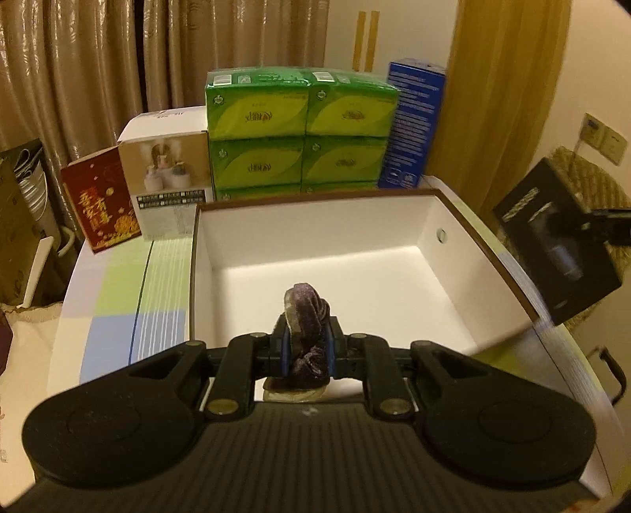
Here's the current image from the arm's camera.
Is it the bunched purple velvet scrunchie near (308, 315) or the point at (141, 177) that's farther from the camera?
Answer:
That would be the point at (141, 177).
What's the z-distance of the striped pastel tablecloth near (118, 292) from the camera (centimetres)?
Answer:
35.0 centimetres.
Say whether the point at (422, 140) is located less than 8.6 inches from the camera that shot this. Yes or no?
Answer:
no
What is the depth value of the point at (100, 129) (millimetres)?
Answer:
1003 millimetres from the camera.
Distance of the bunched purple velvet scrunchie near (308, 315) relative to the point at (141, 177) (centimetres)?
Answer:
Best guess: 35.0 centimetres.
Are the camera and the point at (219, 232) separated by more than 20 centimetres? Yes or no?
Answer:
yes
